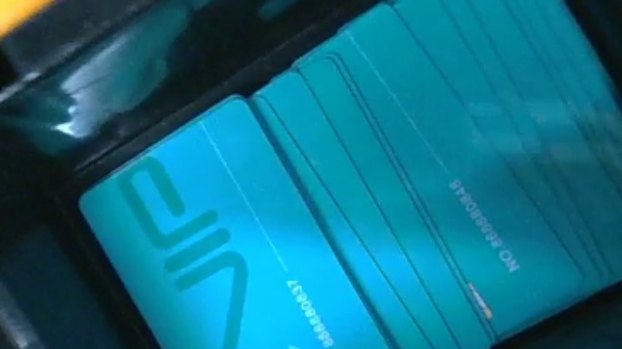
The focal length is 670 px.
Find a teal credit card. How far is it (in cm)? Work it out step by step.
Position in the image: (220, 254)
Opposite edges: (158, 339), (326, 239)
Size in the image = sqrt((326 - 158)^2 + (339 - 239)^2) = 196 px
Physical size: about 5.2 cm
Distance = focal length * physical size / size in the image = 670 * 5.2 / 196 = 17.8 cm
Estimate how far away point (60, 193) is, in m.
0.180
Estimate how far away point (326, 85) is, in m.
0.167
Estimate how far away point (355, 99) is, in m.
0.167
